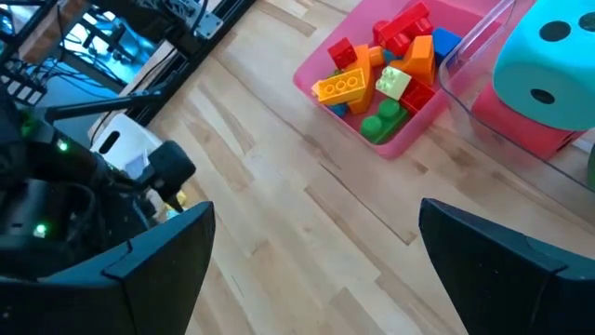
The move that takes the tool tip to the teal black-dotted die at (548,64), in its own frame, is 0.16 m to the right, 0.05 m up and 0.12 m forward.
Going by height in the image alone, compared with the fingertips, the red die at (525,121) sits higher.
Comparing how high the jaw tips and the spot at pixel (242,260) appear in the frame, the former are higher.
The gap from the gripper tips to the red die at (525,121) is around 0.26 m.
